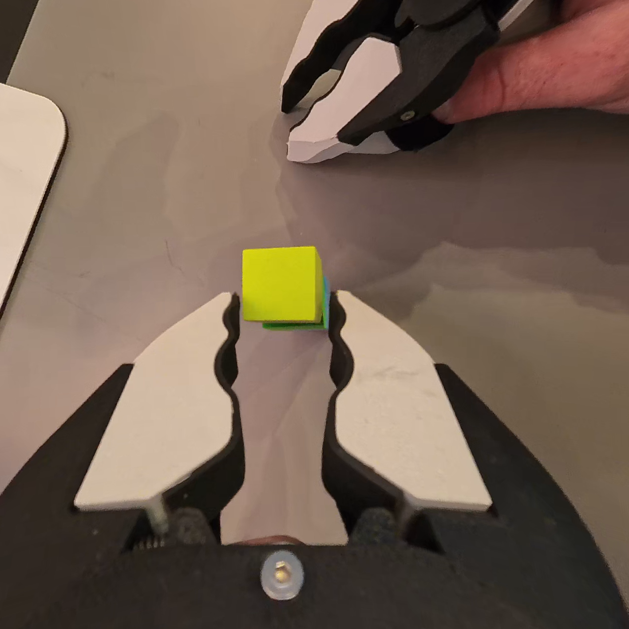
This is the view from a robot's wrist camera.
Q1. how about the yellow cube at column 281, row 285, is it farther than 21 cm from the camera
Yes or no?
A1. no

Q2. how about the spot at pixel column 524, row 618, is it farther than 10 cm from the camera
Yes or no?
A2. no

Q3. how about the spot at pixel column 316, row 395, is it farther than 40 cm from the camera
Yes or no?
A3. no

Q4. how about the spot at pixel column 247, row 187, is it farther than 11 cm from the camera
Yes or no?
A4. yes

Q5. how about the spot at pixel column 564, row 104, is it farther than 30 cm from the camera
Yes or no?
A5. no

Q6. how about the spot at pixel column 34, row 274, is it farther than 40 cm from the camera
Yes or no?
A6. no

